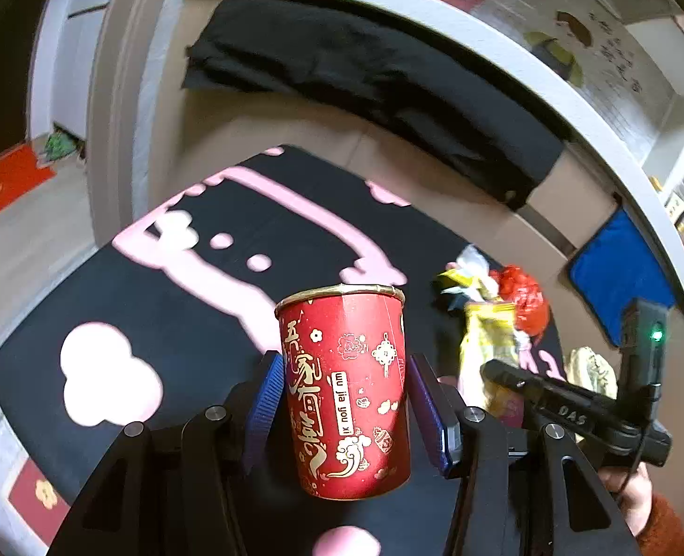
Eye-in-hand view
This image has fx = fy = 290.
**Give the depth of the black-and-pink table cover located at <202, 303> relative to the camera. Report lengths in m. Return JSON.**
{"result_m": 0.207}

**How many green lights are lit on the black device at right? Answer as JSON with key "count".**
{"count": 1}

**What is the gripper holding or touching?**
A red can with gold decorations

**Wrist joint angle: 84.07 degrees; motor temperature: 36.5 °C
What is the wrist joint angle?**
84.07 degrees

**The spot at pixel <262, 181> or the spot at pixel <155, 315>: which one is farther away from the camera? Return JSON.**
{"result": "spot at pixel <262, 181>"}

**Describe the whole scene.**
A red cylinder with gold designs is in front of the camera, above a black surface patterned with pink shapes. Crumpled yellow and red packaging lies to the right, near a blue square pad. A black cloth hangs over a beige backing behind the surface, and part of a person's hand is visible at the lower right.

